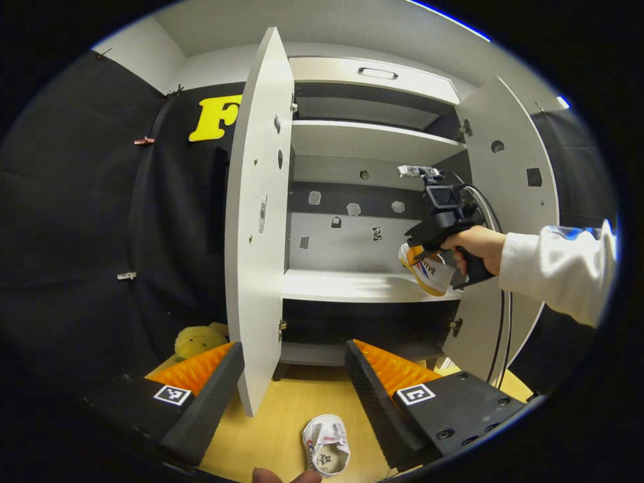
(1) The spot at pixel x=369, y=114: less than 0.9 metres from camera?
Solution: Yep
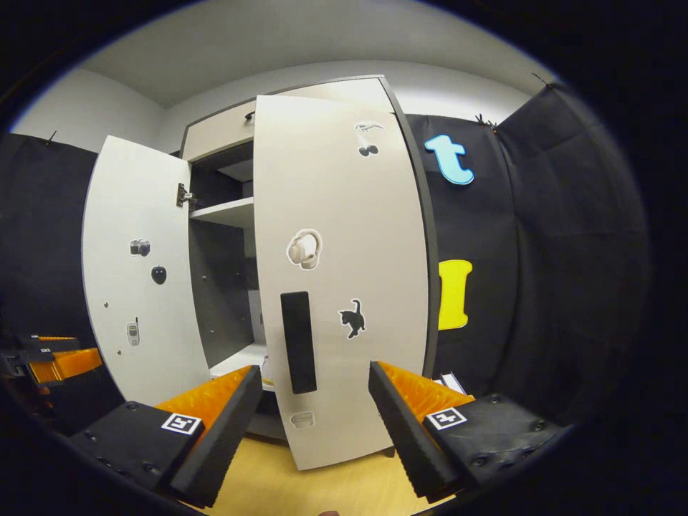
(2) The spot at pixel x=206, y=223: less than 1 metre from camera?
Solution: Yep
